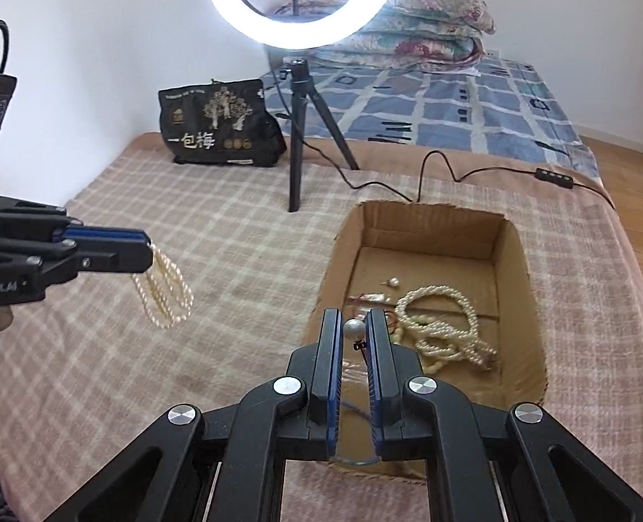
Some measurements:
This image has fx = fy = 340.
> From the camera, how far is the tripod located at 299,128 in metres? Reply in plain English.
That's 0.427 metres.
> Taking depth into account, what's the distance between the pearl earring located at 352,330 and the black printed bag located at 218,128 in metres? Reply in plain English.
Straight line: 0.513 metres.
> which one closer to camera, the pearl earring located at 352,330 or the cardboard box located at 520,262? Reply in plain English.
The pearl earring, I think.
> Seen from the camera, which is farther off, the surface at 443,410 or the black printed bag located at 218,128? Reply in plain English.
The black printed bag located at 218,128 is the more distant one.
> What is the depth value of the surface at 254,201 in metres? Reply in plain English.
Estimated at 0.482 metres.
> For this photo, is the surface at 420,146 or the surface at 513,209 closer to the camera? Reply in plain English.
the surface at 513,209
> What is the depth value of the surface at 588,109 in metres? Reply in plain English.
Around 1.125 metres.
